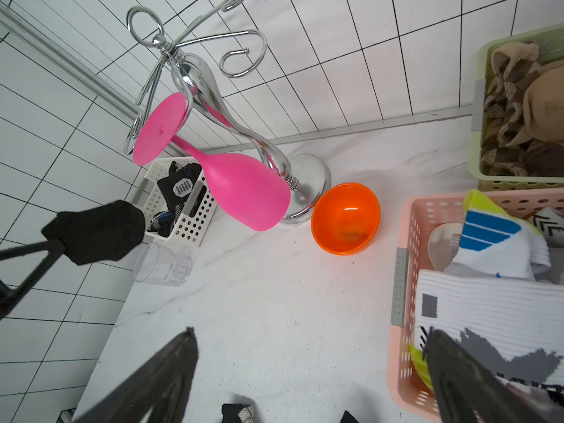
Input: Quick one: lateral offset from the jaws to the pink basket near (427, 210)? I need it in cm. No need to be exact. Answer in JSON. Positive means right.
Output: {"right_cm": 15}
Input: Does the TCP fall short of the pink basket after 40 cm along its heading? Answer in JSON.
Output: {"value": false}
